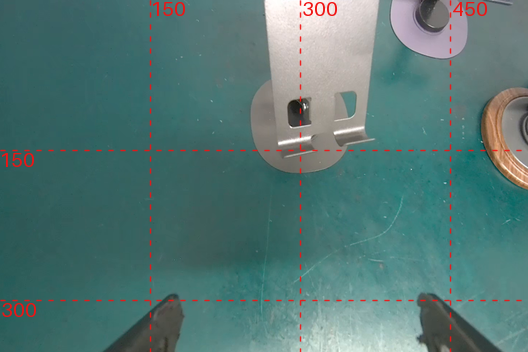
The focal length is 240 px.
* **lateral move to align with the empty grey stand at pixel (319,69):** right by 12 millimetres
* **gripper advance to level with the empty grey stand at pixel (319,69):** 79 millimetres
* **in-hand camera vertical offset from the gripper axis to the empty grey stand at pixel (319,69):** up by 76 millimetres
